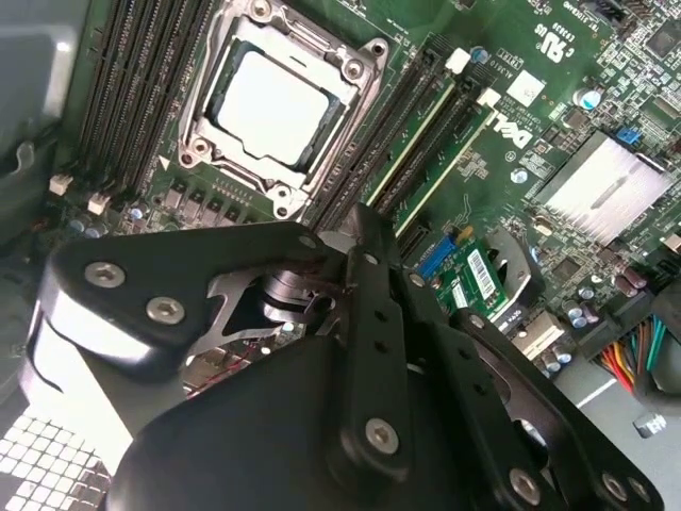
* **depth of the point at 604,184:** 200 mm
* **depth of the point at 296,414:** 71 mm
* **depth of the point at 71,374:** 73 mm
* **depth of the point at 222,352:** 270 mm
* **depth of the point at 507,385:** 110 mm
* **depth of the point at 265,220:** 237 mm
